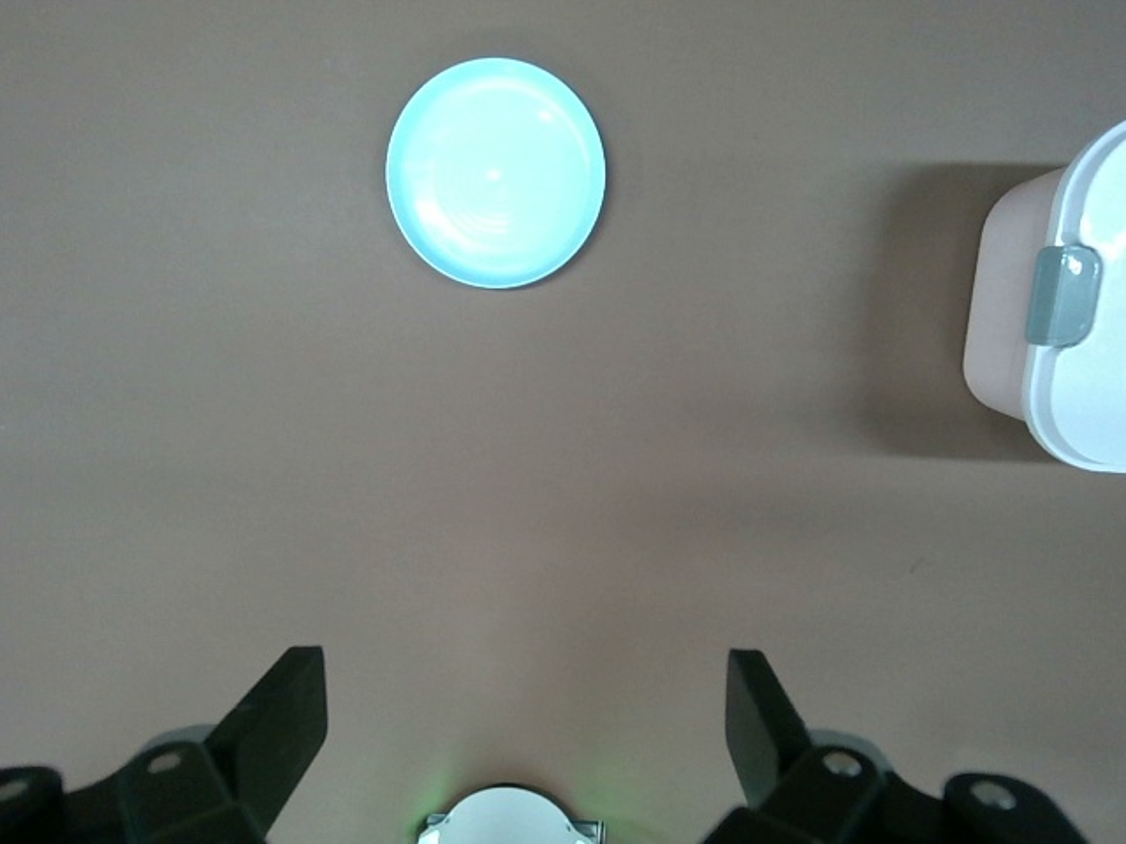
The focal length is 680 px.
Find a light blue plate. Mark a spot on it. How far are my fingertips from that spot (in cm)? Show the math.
Where the fingertips would meet: pixel (525, 687), depth ~ 16.4 cm
Light blue plate: pixel (495, 153), depth ~ 58.1 cm
Forward = object depth - fingertip depth = 58.1 - 16.4 = 41.7 cm
Right of the fingertips ~ -5.2 cm
Down from the fingertips ~ -29.8 cm
Total distance = sqrt(forward**2 + right**2 + down**2) = sqrt(41.7**2 + (-5.2)**2 + (-29.8)**2) = 51.5 cm
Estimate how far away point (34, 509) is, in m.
0.666
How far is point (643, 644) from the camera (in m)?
0.675
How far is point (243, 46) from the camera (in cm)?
57.5
